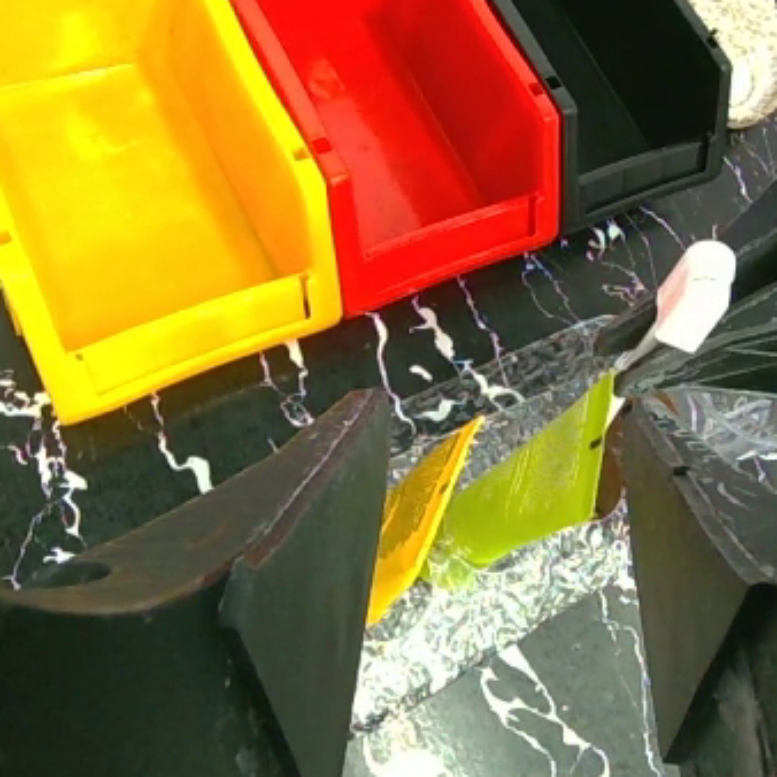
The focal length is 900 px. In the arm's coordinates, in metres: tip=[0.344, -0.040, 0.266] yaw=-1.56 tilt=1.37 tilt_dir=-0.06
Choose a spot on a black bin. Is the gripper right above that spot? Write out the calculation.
Black bin: at (635, 74)
Where the gripper would land: (288, 628)
Gap right in the picture ≈ 0.157 m
Gap up in the picture ≈ 0.316 m
Picture right, in the arm's axes = (cos(yaw), sin(yaw)) = (cos(-1.56), sin(-1.56)) = (0.011, -1.000)
Picture up, in the arm's axes = (-sin(yaw), cos(yaw)) = (1.000, 0.011)
Move = gap right × picture right + gap up × picture up = 0.157 × (0.011, -1.000) + 0.316 × (1.000, 0.011) = (0.318, -0.154) m
Goal = tip + move = (0.344, -0.040) + (0.318, -0.154) = (0.662, -0.194) m
Length of the move = √(0.318² + (-0.154)²) = 0.353 m
Lined up (within 0.02 m)? 0.353 ≥ 0.02, so no
